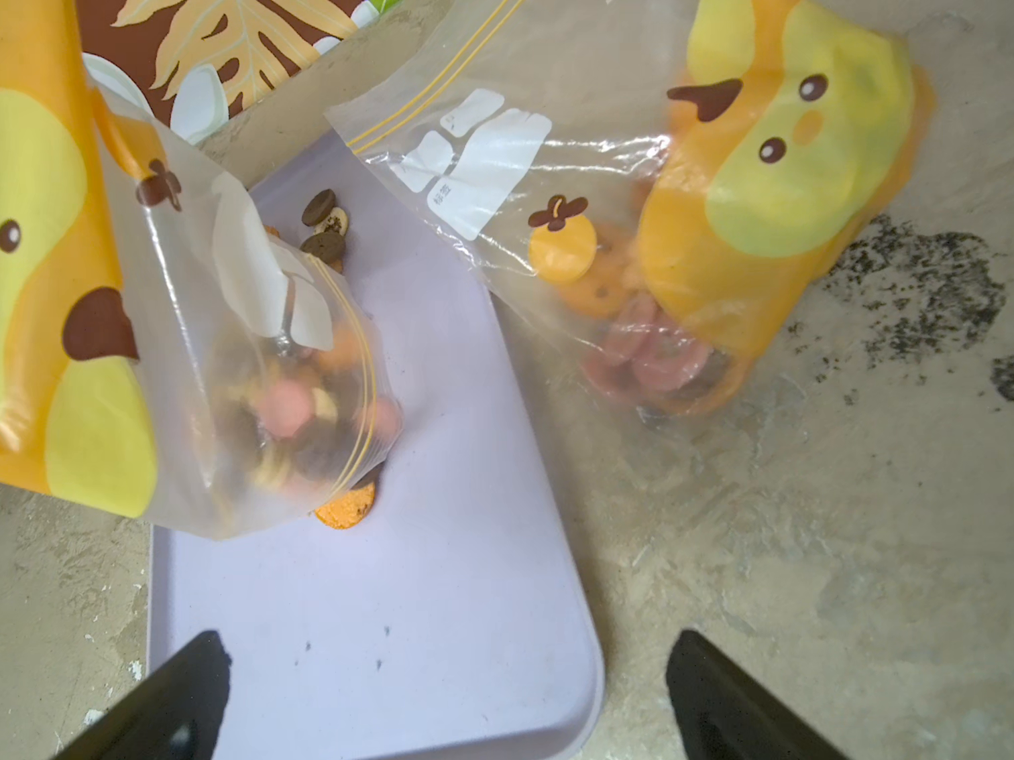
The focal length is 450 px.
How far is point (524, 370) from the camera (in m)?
0.229
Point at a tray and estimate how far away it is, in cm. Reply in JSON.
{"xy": [410, 632], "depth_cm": 21.7}
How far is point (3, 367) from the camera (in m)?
0.106
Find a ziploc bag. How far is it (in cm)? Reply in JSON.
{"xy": [70, 333], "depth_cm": 11.0}
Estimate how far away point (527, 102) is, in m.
0.192
